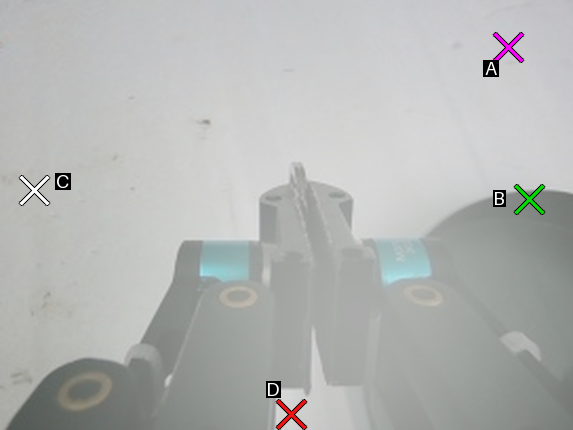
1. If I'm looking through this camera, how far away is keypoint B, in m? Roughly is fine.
0.21 meters
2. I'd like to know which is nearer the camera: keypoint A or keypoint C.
keypoint C
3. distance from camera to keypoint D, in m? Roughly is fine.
0.19 meters
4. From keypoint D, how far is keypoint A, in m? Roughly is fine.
0.24 meters
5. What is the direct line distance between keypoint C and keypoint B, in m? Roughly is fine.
0.23 meters
